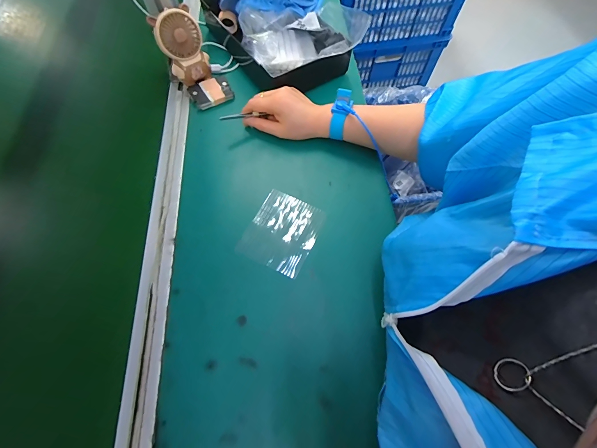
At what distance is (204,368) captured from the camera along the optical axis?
1.092 ft

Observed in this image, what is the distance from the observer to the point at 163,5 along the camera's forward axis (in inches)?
17.60

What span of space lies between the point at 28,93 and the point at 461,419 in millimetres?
881

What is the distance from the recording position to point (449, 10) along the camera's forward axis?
98.6 cm

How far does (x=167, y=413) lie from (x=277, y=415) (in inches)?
4.58

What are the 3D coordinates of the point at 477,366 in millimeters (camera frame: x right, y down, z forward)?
(123, 98, 205)

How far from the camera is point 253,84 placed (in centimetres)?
51.4

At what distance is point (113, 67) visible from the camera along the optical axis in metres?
0.745

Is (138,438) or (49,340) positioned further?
(49,340)

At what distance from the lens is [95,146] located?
2.279 ft

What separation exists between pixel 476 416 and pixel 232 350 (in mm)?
246

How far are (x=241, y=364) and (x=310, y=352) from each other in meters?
0.077

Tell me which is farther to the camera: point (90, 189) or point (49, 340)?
point (90, 189)

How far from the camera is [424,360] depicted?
0.697 feet

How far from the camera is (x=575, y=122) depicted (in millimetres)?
166

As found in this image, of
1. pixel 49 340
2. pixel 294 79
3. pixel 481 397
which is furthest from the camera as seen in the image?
pixel 294 79

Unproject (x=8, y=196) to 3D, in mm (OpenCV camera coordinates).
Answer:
(-521, -50, 536)

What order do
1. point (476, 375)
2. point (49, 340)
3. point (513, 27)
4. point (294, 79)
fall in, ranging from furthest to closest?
point (513, 27)
point (294, 79)
point (49, 340)
point (476, 375)

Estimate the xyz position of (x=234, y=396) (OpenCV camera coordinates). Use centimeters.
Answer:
(-6.9, 18.5, 32.4)

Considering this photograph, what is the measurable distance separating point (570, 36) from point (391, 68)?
1138 mm

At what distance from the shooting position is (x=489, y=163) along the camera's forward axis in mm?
238

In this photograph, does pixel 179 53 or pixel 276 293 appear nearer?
pixel 276 293

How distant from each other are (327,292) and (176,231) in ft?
0.712
